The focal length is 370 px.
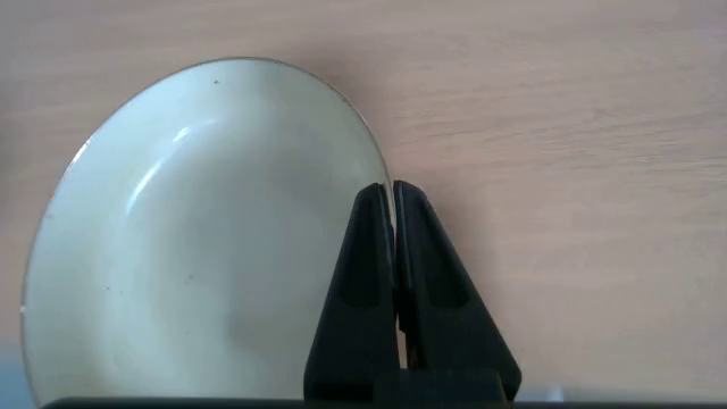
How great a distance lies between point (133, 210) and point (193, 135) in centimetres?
4.9

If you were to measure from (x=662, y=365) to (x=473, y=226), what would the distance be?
107 millimetres

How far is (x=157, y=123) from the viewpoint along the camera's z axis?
0.182 metres

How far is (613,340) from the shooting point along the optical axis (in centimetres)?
17.9

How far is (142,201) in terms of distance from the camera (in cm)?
18.8

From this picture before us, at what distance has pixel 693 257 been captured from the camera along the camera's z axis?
184 mm

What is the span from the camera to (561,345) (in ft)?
0.600

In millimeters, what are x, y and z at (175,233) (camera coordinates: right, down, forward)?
(-93, 15, 183)

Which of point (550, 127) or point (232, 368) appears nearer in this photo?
point (232, 368)

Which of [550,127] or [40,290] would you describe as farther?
[550,127]

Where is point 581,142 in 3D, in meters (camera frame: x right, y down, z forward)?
(0.129, -0.036, 0.217)

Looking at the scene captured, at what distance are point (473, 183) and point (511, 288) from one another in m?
0.064

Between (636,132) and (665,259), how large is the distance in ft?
0.243

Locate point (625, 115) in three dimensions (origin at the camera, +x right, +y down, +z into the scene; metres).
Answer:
(0.154, -0.052, 0.215)

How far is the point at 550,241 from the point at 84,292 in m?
0.236

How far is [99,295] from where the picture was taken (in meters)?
0.173

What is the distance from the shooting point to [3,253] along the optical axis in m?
0.289

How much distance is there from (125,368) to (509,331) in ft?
0.602

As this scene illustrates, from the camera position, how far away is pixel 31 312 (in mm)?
157

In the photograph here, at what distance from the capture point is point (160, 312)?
174 millimetres
